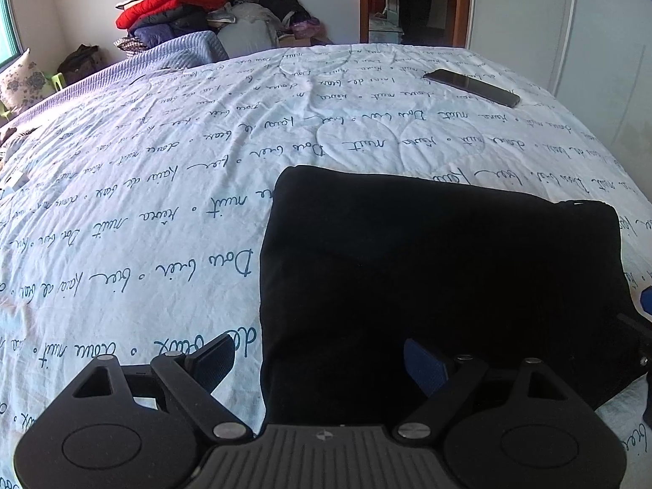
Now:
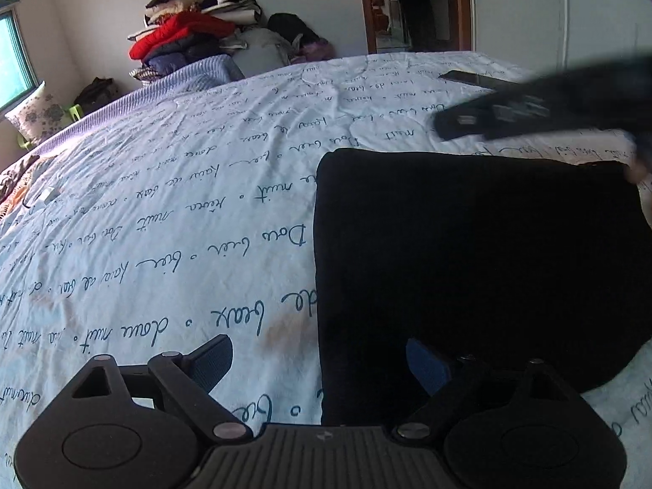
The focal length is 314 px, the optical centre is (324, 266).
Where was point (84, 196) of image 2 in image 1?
[48, 188]
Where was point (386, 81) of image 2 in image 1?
[366, 76]
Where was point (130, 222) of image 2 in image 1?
[87, 226]
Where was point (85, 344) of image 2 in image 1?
[43, 359]
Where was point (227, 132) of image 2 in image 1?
[191, 126]
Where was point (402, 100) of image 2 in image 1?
[379, 102]
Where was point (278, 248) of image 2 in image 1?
[223, 275]
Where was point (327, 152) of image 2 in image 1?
[287, 166]
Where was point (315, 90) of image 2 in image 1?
[289, 82]
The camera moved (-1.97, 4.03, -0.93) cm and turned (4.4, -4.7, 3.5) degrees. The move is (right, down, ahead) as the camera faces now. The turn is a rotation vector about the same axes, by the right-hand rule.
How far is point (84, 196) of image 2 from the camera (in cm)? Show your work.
Match in image 1: (48, 188)
Lens distortion: too large to triangulate
Depth ≈ 36.5 cm
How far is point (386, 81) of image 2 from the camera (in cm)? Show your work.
Match in image 1: (366, 76)
Lens distortion: too large to triangulate
Depth ≈ 45.9 cm
